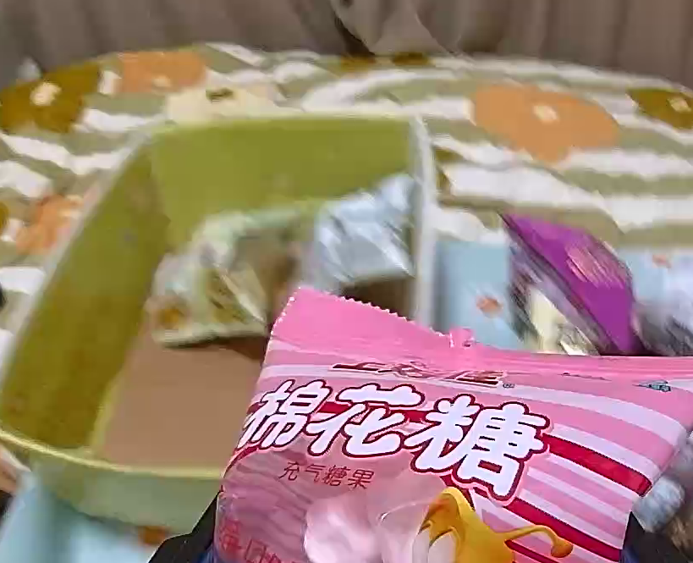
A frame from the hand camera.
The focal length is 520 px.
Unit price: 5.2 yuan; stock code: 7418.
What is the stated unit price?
5.2 yuan
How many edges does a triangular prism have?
A triangular prism has nine edges.
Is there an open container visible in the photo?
Yes, an open container is visible in the photo.
Is the spot at x=25, y=553 located more distant from the camera compared to the open green box at x=100, y=308? Reply YES or NO.
NO
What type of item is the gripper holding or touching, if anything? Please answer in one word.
Bag
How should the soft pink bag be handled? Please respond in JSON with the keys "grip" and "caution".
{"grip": "gentle", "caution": "Avoid squeezing hard, as the contents may be crushed or the bag may burst."}
